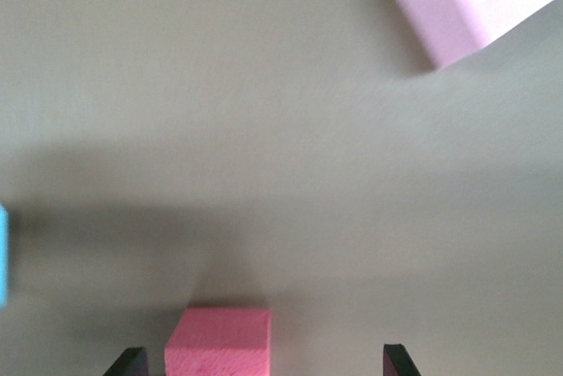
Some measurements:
- how much further forward from fingertips to the pink foam-like cube at (460,4)
(A) 2.6in (B) 4.2in (C) 6.9in
- (A)
- In which direction and by how much should the end effector translate sideways to align with the pink foam-like cube at (460,4)?
(A) left by 4.0in (B) right by 4.0in
- (B)
- Would moving the gripper 5.2in in its pointing direction leave it still before the pink block at (218,345)?
(A) Yes (B) No
- (B)
- teleop check: sideways distance from claw to the pink block at (218,345)?
(A) right by 1.2in (B) left by 1.2in
- (B)
